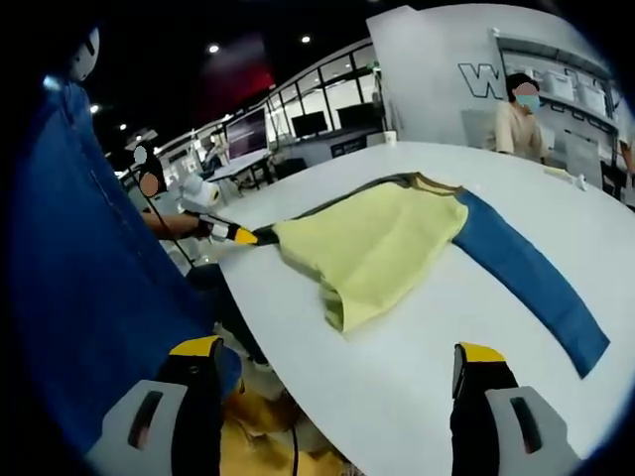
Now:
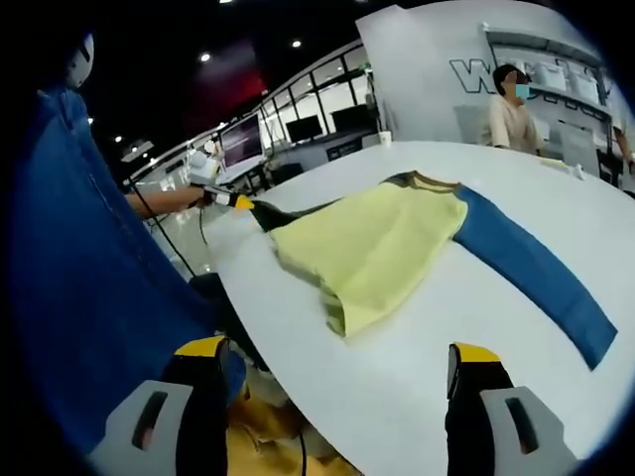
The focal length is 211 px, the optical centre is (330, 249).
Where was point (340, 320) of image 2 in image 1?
[339, 315]
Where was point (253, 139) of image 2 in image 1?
[258, 133]
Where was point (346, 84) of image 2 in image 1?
[354, 82]
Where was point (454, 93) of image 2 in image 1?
[462, 97]
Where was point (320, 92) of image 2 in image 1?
[327, 88]
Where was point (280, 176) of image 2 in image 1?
[283, 170]
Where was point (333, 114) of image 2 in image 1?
[339, 111]
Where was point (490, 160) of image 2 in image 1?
[493, 165]
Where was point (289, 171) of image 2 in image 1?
[292, 165]
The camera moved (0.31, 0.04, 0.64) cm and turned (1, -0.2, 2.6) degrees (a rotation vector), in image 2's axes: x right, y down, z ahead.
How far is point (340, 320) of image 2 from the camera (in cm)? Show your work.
Same point in image 1: (339, 315)
Lens distortion: small
Corrected for the turn = (339, 315) rotated by (-1, 0.2, -2.6) degrees = (343, 319)
Disparity in x = 343 - 340 = 3 px, too small to triangulate
Depth by eye: about 23.4 cm
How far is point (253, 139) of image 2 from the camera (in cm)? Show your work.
Same point in image 1: (258, 133)
Lens distortion: too large to triangulate
Depth by eye: about 87.6 cm
